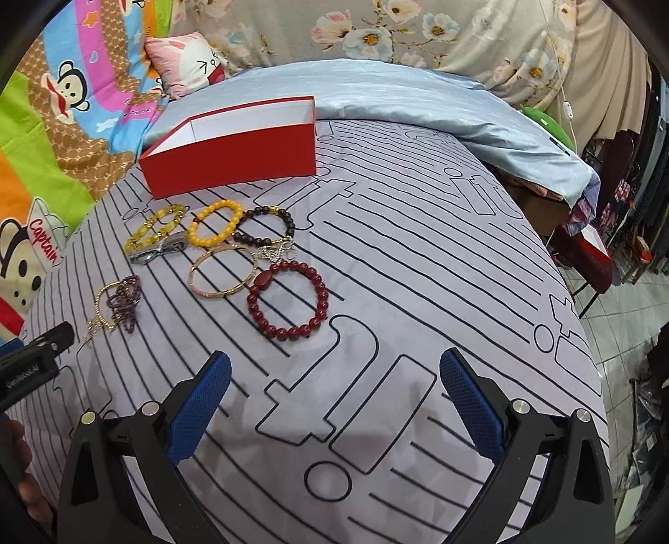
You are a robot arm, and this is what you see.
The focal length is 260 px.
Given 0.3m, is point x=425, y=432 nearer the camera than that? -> yes
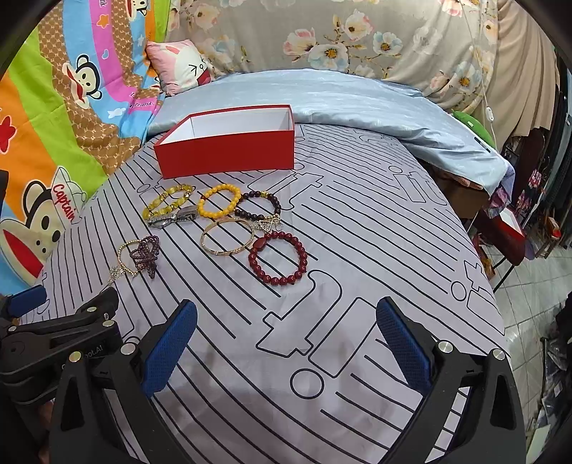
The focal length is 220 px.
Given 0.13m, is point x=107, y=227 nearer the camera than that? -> no
